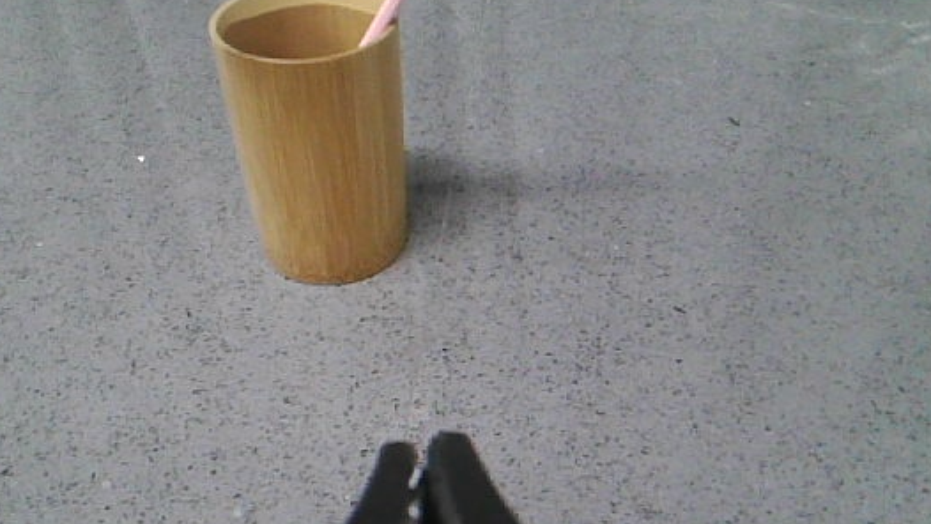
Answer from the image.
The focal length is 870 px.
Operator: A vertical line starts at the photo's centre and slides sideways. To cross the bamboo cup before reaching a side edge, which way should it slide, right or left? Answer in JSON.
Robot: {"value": "left"}
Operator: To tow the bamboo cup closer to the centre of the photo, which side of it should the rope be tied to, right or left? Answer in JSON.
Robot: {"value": "right"}
